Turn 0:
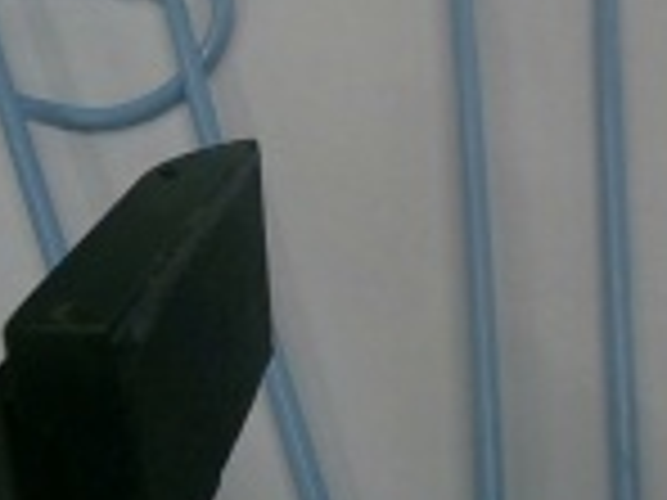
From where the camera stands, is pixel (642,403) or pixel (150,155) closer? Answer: pixel (642,403)
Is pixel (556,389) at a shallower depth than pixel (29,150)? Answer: yes
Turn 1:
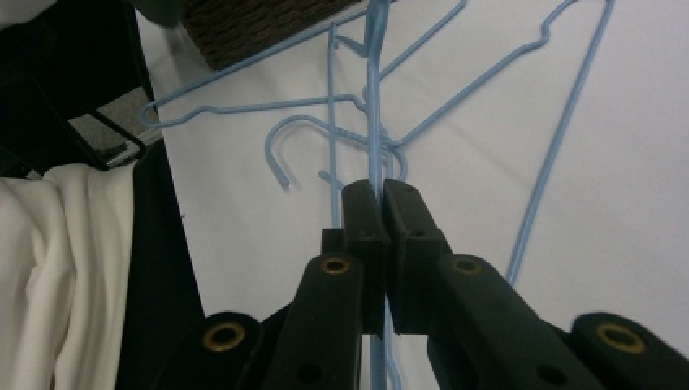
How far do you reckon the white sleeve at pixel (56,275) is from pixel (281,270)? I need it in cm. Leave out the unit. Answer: 20.1
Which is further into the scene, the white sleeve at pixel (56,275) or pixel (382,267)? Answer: white sleeve at pixel (56,275)
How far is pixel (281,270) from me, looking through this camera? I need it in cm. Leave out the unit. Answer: 22.9
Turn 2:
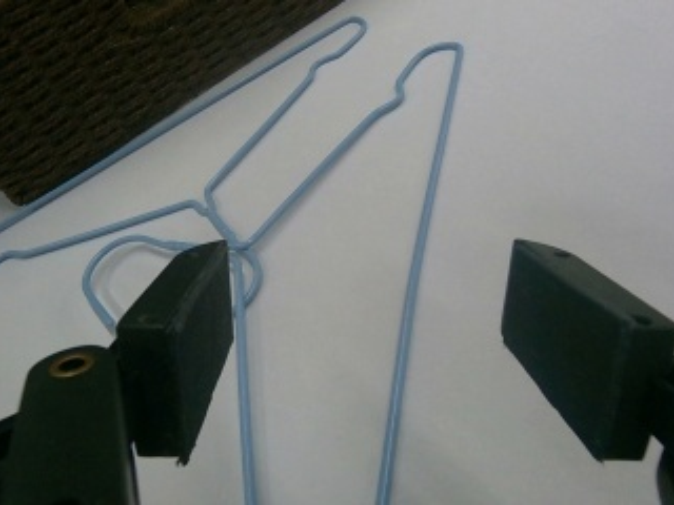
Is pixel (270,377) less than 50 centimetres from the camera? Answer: yes
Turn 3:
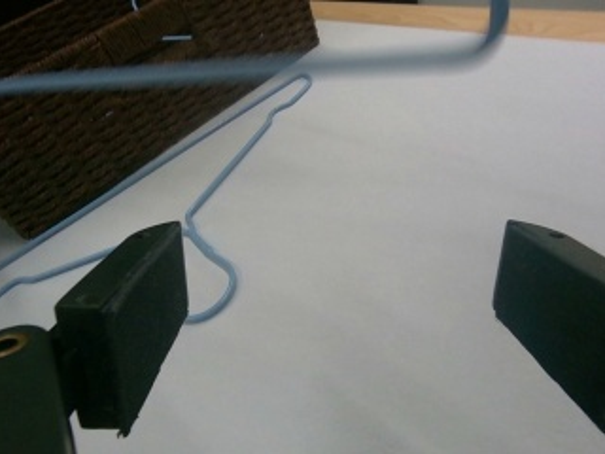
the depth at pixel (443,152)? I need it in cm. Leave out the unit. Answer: 29.3
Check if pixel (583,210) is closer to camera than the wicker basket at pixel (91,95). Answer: yes
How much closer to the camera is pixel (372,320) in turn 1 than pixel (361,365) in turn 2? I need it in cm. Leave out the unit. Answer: 12.3
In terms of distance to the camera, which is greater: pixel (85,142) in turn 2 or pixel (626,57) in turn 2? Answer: pixel (85,142) in turn 2
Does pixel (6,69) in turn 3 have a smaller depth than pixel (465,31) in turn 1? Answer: no
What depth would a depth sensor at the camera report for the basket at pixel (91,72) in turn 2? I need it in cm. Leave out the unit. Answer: 31.9
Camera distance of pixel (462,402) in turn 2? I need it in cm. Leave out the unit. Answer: 18.2
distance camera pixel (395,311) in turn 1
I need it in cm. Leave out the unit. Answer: 8.2
